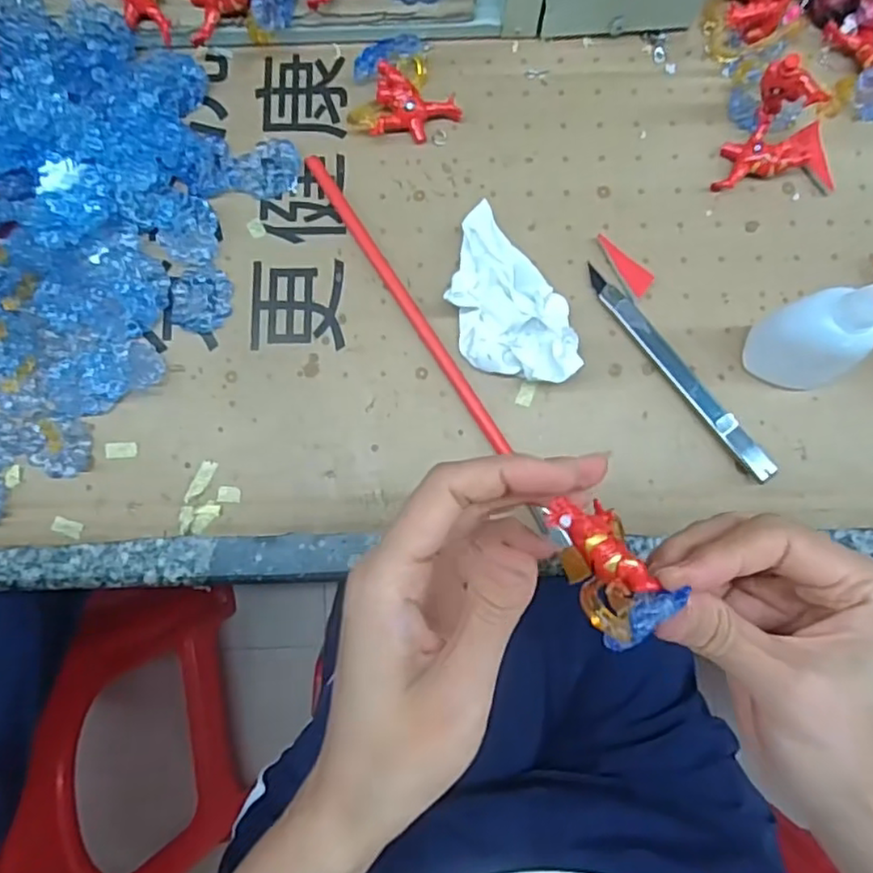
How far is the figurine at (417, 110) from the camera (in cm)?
35.1
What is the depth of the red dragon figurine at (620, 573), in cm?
20.7
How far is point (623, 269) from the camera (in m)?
0.341
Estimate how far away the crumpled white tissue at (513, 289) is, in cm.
32.1
